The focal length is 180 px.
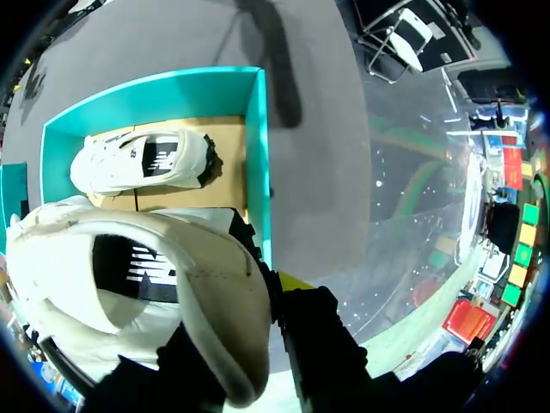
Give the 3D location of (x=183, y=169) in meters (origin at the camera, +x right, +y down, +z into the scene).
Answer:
(-0.098, -0.041, 0.191)

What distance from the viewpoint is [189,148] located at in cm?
17.5

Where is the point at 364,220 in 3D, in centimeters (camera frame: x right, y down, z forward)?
(23.1, 3.6, 39.3)

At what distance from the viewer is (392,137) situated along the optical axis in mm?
1235

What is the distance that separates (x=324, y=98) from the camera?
32.3 cm

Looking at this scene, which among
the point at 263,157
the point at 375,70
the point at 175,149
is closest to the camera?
the point at 263,157

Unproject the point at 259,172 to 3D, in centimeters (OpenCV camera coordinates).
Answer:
(-1.0, -3.6, 19.6)

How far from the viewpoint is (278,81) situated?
29.8cm

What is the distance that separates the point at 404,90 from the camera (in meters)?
1.23

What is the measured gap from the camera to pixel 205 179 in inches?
11.60

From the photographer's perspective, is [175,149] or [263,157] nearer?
[263,157]

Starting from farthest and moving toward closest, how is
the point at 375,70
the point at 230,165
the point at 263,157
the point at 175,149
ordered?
the point at 375,70 → the point at 230,165 → the point at 175,149 → the point at 263,157

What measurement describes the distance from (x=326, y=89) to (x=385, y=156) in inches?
48.70

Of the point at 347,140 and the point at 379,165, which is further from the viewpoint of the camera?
the point at 379,165

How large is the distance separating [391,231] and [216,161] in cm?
149.7

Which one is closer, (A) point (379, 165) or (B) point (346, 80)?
(B) point (346, 80)

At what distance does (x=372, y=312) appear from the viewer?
4.535 ft

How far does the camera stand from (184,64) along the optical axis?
0.822ft

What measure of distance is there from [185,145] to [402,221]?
170.0 centimetres

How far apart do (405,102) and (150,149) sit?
2130 mm

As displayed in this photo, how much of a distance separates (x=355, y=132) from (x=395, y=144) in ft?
4.40

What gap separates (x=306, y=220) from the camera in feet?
1.17

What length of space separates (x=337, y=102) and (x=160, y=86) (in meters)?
0.34
